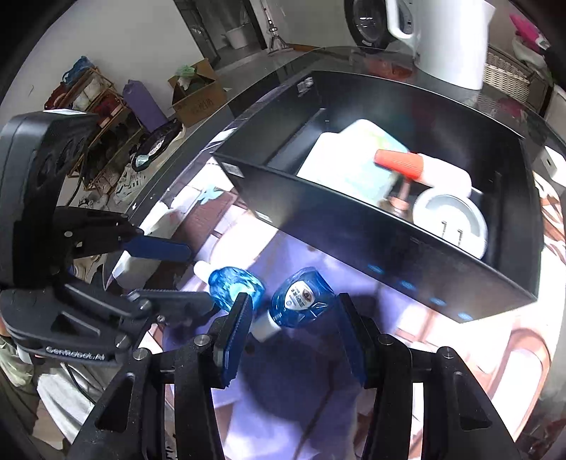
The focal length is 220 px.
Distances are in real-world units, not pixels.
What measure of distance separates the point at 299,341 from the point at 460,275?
100 mm

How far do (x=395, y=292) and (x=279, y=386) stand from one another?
0.097m

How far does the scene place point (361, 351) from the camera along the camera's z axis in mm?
71

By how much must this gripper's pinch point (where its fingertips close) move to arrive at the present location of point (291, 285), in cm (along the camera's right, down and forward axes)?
(-0.2, -1.2, 0.1)

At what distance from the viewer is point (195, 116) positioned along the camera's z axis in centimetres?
115.7

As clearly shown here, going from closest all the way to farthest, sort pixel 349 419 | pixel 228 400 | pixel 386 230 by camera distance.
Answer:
pixel 386 230
pixel 349 419
pixel 228 400

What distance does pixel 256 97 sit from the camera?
0.286 m

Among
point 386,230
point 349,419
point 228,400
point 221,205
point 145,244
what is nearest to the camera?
point 386,230

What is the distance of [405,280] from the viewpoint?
0.105 metres

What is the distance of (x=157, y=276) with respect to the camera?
0.177 m

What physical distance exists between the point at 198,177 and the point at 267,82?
9.56 inches

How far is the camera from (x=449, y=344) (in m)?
0.102

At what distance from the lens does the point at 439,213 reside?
0.391 ft

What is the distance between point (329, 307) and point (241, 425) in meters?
0.107

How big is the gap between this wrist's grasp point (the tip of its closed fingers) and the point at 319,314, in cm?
1.8

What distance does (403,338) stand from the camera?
0.113 meters

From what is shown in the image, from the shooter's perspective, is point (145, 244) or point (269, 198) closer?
point (269, 198)

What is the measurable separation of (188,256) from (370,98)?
20.0cm

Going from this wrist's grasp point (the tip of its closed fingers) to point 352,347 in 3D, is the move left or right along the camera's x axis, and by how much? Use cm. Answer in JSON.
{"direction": "right", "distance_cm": 2.3}

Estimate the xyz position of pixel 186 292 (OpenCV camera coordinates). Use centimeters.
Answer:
(-6.7, 3.0, 12.4)

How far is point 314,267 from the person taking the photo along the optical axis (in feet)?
0.483

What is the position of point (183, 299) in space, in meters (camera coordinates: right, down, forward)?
(-0.067, 0.033, 0.118)

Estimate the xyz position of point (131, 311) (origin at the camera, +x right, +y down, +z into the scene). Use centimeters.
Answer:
(-8.4, 3.4, 8.5)

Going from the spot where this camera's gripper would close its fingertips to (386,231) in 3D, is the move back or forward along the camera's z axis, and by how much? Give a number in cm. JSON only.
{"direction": "back", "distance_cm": 5.0}

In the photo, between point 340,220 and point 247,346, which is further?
point 247,346

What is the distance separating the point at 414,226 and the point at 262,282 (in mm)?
109

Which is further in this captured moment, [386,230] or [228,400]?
[228,400]
